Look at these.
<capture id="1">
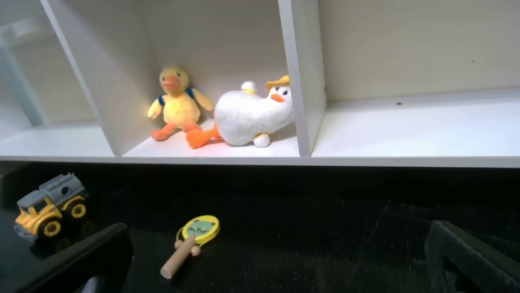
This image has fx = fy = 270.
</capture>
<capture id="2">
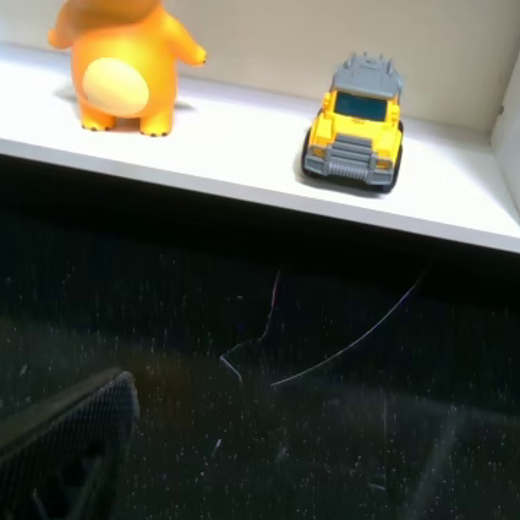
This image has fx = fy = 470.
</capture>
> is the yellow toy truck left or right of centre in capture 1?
left
